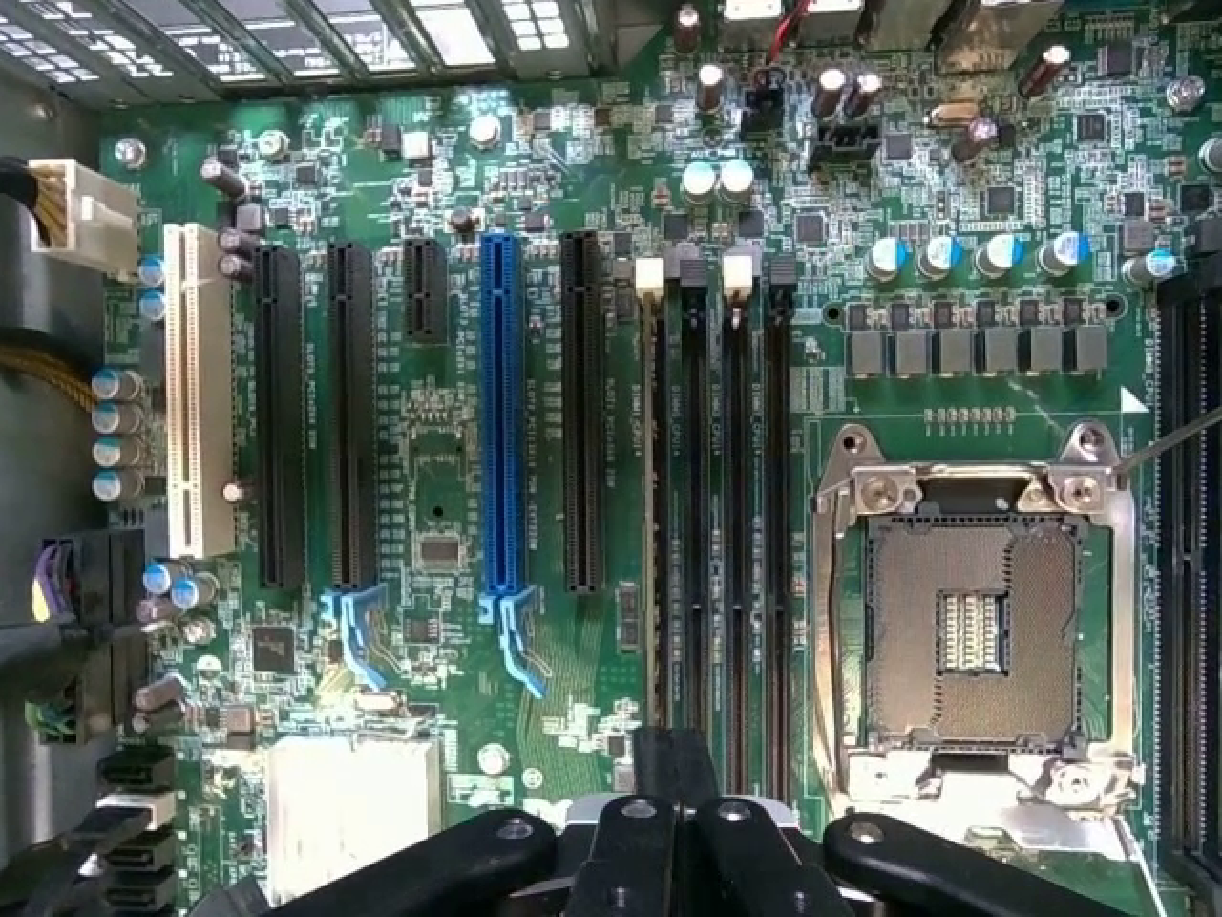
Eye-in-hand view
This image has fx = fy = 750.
Would a 10 cm slot accommodate the CPU socket at 965,633 widthwise? Yes or no?
Yes
Camera distance of the CPU socket at 965,633? In centimeters, please.
18.5 cm
